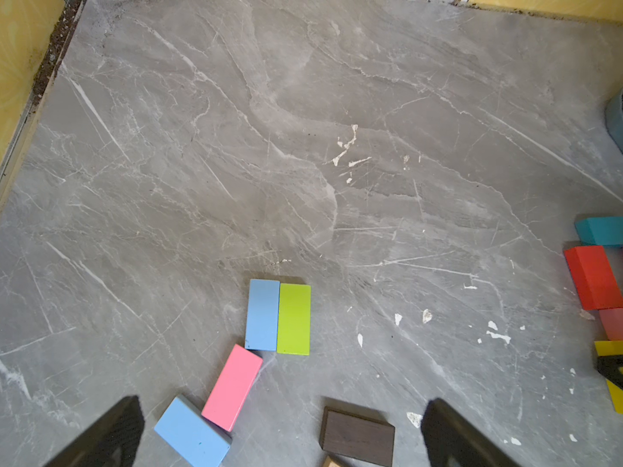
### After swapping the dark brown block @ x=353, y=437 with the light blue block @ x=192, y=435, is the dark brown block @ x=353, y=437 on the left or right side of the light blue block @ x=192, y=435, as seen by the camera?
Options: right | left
left

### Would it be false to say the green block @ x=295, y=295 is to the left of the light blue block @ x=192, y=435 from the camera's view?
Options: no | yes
yes

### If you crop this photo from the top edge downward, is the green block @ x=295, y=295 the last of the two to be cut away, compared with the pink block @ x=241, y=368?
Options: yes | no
no

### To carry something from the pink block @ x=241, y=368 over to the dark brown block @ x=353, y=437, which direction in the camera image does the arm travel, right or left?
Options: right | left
right

